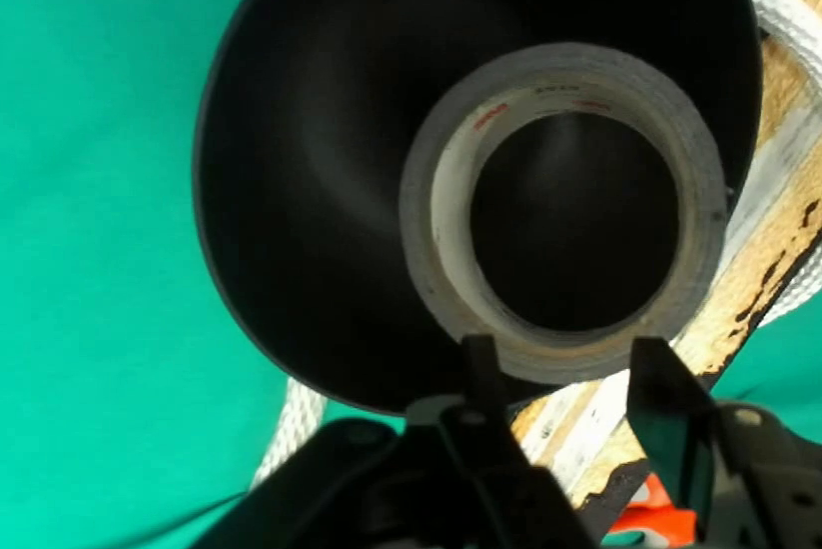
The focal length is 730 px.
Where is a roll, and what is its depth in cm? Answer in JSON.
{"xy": [436, 215], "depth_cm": 20.9}
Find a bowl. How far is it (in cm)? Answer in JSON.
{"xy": [300, 173], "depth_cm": 24.3}
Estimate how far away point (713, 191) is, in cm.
18.7
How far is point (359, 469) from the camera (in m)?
0.108
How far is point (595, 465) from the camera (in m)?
0.317
